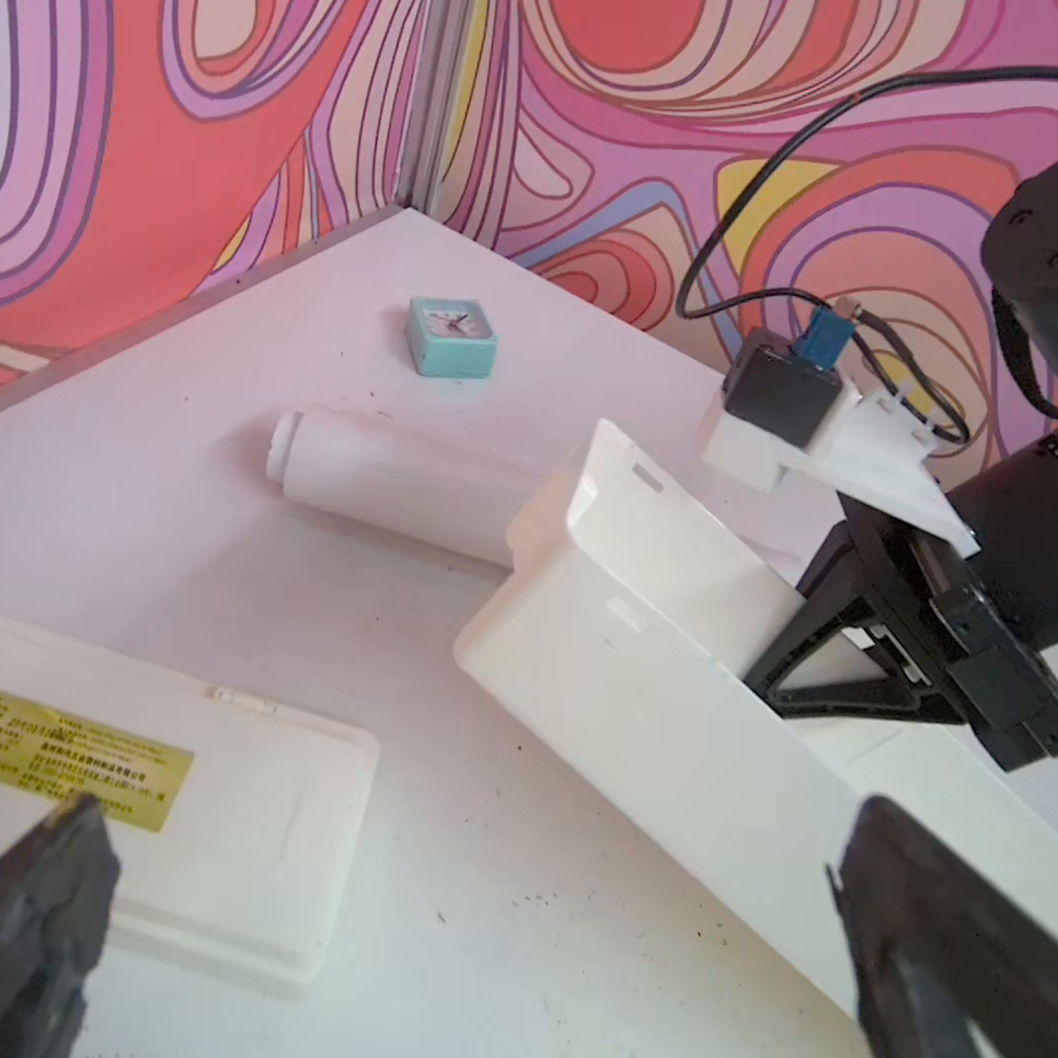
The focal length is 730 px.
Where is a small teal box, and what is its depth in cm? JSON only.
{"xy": [450, 324], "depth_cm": 56.5}
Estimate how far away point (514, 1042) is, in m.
0.27
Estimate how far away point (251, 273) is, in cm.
63.1
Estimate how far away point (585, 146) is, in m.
0.70
